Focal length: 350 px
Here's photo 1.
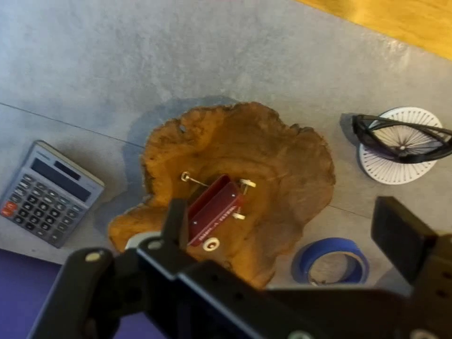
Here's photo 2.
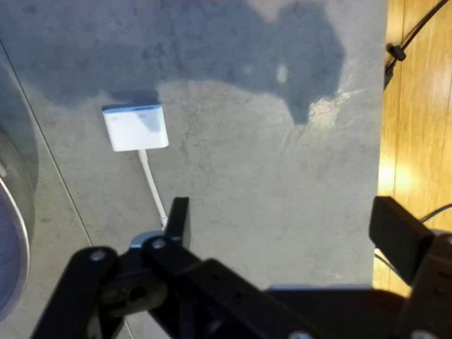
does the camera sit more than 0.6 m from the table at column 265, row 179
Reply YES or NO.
NO
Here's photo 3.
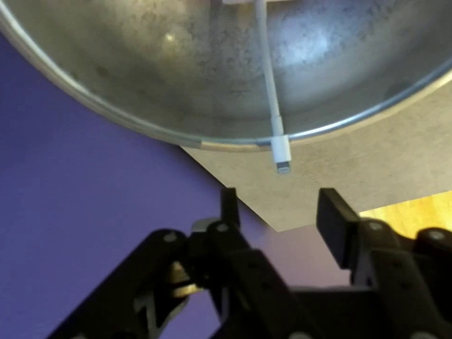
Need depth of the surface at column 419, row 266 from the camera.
0.116 m
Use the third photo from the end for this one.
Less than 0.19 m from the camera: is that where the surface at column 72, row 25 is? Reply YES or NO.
NO
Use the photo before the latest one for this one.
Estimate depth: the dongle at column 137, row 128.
0.223 m
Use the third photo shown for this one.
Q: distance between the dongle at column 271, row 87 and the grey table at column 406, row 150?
0.213 m
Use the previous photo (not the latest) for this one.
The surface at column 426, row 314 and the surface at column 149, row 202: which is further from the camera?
the surface at column 149, row 202
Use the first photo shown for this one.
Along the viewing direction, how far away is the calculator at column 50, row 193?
0.451 m
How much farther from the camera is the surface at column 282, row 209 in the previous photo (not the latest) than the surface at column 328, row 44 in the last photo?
0.088 m
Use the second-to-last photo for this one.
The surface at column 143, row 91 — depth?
0.219 m
